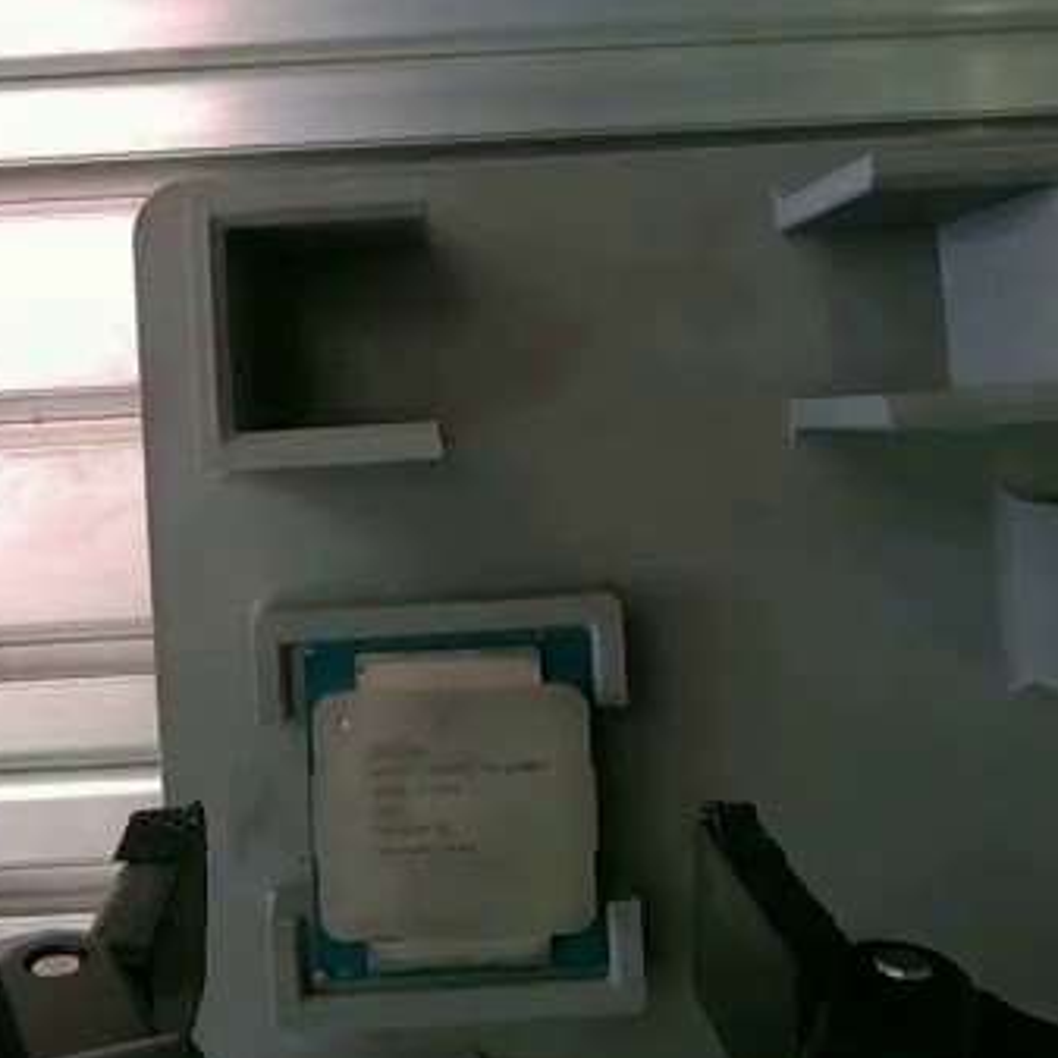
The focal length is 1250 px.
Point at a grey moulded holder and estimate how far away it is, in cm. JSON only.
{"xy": [962, 262], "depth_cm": 20.1}
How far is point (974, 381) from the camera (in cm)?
20.0
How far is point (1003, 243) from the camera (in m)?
0.188
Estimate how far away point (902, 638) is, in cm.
20.6
